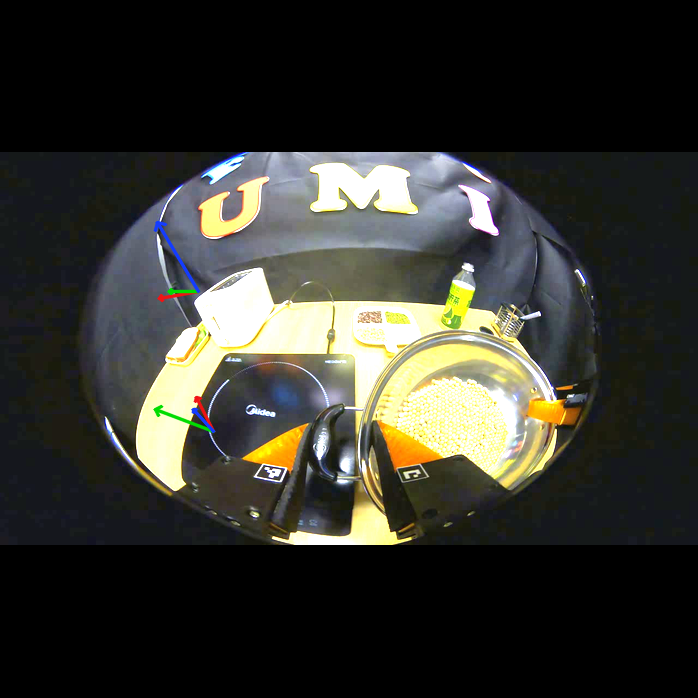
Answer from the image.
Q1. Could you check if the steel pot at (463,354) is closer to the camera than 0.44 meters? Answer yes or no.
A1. yes

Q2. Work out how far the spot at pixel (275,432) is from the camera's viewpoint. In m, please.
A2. 0.189

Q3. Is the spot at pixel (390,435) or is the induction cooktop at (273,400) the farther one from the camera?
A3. induction cooktop at (273,400)

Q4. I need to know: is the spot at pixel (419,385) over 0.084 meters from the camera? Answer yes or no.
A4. yes

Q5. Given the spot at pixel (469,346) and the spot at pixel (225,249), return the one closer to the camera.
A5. spot at pixel (469,346)

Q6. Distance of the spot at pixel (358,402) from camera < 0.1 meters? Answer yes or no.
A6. no

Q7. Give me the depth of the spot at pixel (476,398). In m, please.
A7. 0.189

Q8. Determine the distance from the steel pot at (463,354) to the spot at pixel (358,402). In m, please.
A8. 0.187

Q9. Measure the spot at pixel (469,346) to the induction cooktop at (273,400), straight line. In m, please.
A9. 0.288

